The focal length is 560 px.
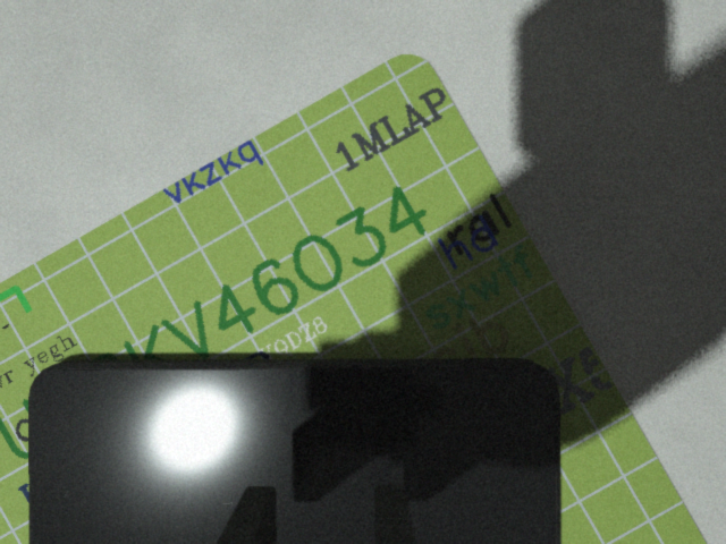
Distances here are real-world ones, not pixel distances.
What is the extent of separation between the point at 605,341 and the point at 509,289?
0.034 m

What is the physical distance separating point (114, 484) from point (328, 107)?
0.422 feet

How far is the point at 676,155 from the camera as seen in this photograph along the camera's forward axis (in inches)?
6.72

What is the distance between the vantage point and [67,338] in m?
0.171

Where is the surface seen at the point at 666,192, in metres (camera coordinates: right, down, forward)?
(0.093, -0.024, 0.171)

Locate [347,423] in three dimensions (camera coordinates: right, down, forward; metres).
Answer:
(-0.004, 0.044, 0.162)

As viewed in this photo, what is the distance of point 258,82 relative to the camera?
0.172 meters

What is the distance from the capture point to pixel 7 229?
0.172m

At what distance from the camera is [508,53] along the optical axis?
0.171 metres

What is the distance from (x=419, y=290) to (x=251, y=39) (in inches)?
3.67

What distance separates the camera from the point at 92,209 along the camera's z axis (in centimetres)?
17.2

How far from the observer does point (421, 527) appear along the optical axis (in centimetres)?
16.2

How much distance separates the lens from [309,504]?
162mm

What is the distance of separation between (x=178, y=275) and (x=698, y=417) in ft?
0.541
